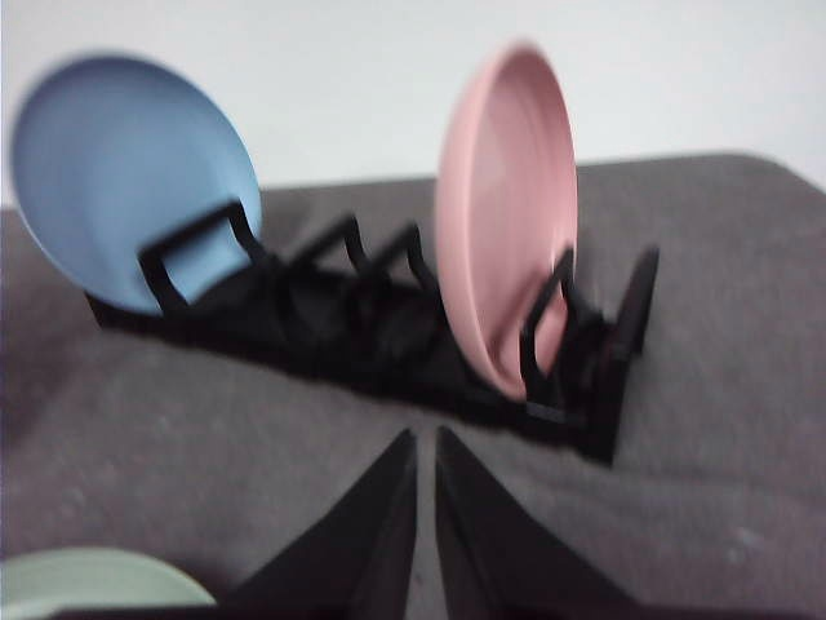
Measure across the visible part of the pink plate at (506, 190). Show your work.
True size ≈ 17.3 cm
Opposite edges: (505, 49), (505, 394)
Size in pixels = 394 − 49 = 345 px
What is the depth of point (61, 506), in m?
0.32
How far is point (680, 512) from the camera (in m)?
0.29
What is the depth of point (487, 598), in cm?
6.9
